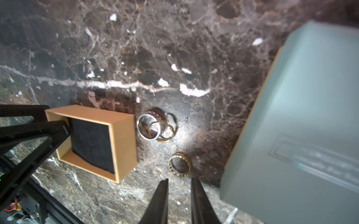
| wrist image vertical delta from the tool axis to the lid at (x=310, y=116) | Up by 6.8 cm |
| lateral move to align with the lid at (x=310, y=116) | Right by 4.6 cm |
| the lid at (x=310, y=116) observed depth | 4.4 cm |
